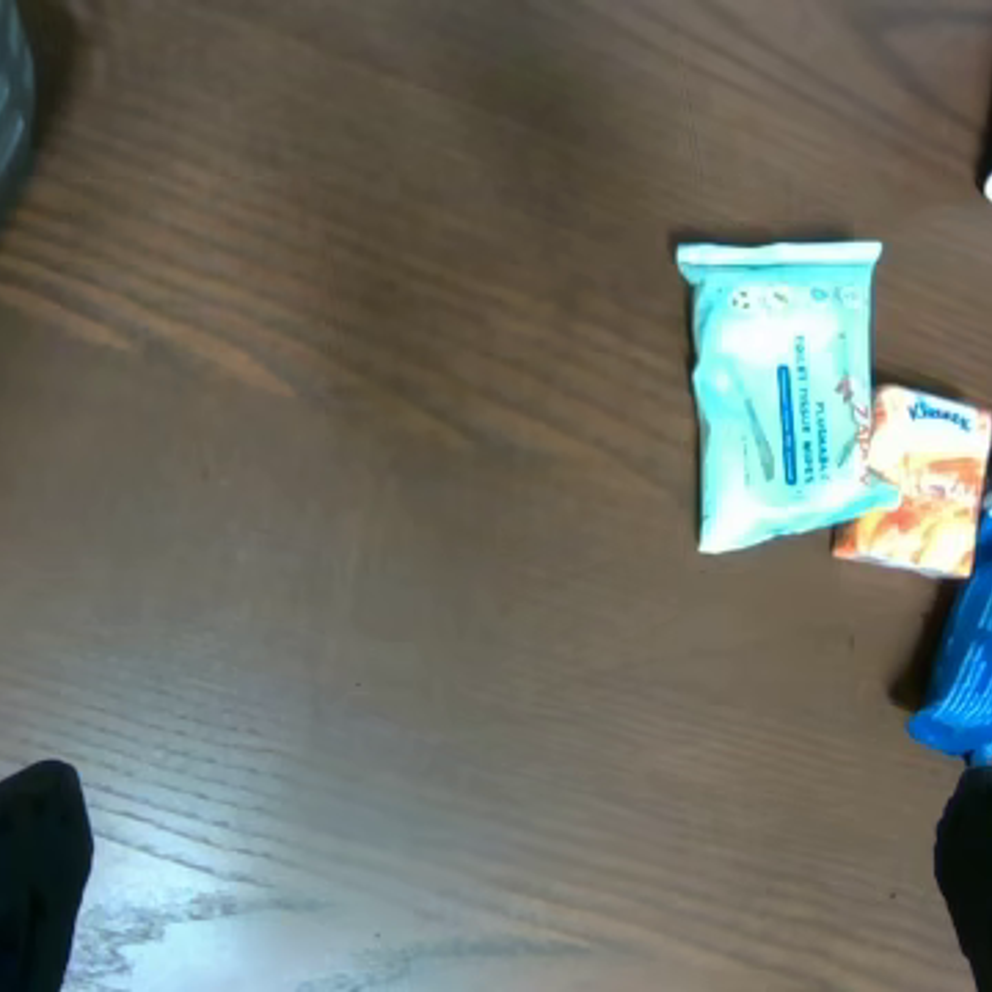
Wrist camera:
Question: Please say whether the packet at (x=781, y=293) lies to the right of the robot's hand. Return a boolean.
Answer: true

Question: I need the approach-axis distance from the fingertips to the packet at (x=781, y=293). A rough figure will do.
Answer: around 0.30 metres

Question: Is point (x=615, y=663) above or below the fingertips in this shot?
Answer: above

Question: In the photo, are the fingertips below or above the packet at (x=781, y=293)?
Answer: below

